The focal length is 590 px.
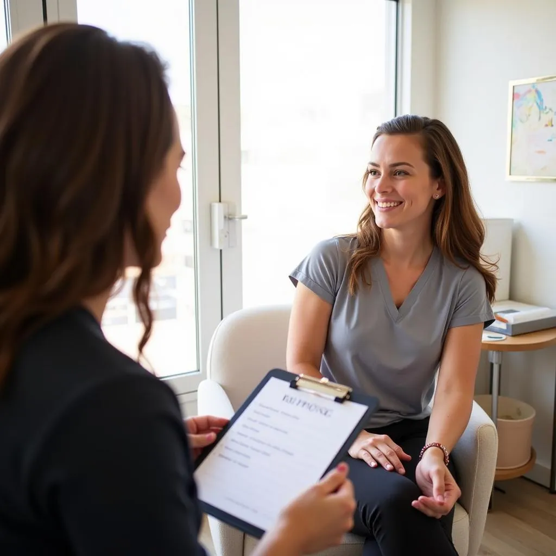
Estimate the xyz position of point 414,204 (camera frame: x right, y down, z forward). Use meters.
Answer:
(0.39, -0.21, 1.68)

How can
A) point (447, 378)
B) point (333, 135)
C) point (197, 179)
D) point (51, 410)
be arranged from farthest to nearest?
point (333, 135) > point (197, 179) > point (447, 378) > point (51, 410)

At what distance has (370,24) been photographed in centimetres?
285

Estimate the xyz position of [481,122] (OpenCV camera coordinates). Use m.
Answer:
(0.92, -0.71, 2.69)

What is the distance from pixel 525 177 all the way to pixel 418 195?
1.05 metres

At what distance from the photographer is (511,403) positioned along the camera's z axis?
8.45ft

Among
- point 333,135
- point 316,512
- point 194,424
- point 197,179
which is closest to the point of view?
point 316,512

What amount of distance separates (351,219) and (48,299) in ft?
7.75

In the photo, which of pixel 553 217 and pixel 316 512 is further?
pixel 553 217

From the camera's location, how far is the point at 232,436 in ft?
3.27

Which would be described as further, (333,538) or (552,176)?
(552,176)

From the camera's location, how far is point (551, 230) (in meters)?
2.42

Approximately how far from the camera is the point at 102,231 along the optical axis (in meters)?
0.62

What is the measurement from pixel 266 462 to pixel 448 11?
259cm

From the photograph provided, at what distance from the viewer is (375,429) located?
1605 mm

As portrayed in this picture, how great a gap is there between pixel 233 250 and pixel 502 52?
145cm

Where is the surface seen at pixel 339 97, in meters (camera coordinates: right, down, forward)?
(0.29, -0.85, 2.79)

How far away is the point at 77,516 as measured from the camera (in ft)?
1.76

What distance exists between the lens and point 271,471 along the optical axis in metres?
0.92

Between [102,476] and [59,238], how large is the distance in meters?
0.24

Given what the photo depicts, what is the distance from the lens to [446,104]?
289 centimetres

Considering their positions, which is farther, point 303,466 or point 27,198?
point 303,466

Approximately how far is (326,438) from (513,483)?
78.6 inches
